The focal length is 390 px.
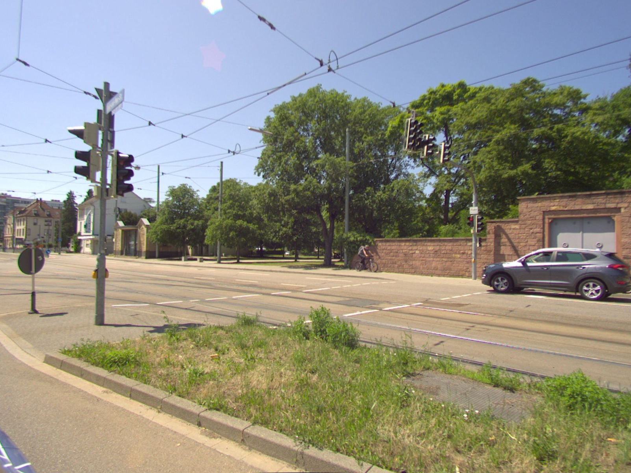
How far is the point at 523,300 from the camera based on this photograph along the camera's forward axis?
13.1 meters

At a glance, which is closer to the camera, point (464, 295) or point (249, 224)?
point (464, 295)

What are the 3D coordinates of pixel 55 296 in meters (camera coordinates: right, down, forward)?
(-8.63, 1.94, 12.78)

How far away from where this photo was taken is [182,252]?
49.4 metres

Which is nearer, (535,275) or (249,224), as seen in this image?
(535,275)

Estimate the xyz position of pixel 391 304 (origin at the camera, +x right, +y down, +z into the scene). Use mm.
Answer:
(2274, 1978, 11865)

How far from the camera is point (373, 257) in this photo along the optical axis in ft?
82.0

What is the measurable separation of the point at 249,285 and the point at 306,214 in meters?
14.0

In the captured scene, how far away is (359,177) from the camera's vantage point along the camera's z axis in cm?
3027

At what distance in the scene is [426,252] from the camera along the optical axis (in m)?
22.5

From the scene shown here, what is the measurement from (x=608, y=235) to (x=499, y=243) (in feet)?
14.0

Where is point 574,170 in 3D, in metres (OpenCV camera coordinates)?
(16.82, -4.19, 26.21)

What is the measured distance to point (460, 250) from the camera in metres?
21.1

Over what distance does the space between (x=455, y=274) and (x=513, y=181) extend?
6231 mm

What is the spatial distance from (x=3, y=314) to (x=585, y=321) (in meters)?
13.4

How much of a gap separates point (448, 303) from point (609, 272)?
503cm

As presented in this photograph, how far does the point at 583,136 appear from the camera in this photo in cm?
2058

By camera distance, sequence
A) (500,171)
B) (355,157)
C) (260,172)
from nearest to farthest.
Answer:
(500,171), (355,157), (260,172)

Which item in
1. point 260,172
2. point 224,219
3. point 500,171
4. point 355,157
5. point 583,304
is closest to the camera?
point 583,304

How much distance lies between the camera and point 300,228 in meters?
45.8

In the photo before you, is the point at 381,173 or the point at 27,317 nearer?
the point at 27,317

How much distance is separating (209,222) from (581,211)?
39.1 metres

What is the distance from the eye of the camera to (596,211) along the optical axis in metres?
17.1
